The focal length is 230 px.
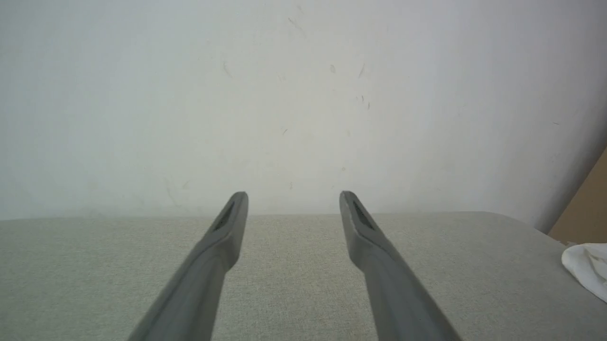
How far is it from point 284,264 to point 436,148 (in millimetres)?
519

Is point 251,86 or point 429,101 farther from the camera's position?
point 429,101

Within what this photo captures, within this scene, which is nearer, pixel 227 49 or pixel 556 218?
pixel 227 49

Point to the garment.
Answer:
[588,267]

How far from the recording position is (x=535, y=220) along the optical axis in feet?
2.77

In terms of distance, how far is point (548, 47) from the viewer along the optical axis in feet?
1.80

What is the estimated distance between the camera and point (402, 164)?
606 mm

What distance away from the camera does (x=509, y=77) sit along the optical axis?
1.851 feet

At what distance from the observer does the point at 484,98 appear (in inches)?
22.58

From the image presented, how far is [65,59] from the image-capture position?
363 mm

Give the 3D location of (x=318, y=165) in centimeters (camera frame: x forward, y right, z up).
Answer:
(55.4, 3.9, -0.2)

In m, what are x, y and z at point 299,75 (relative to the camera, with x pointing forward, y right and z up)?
(0.459, -0.005, 0.178)

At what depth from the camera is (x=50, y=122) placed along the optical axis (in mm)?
396

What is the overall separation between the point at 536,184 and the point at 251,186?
0.93 m

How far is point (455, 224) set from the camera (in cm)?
41.2

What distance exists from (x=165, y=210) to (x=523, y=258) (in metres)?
0.67

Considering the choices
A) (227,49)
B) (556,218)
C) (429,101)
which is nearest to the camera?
(227,49)

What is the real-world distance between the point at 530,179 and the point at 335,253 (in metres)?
0.82
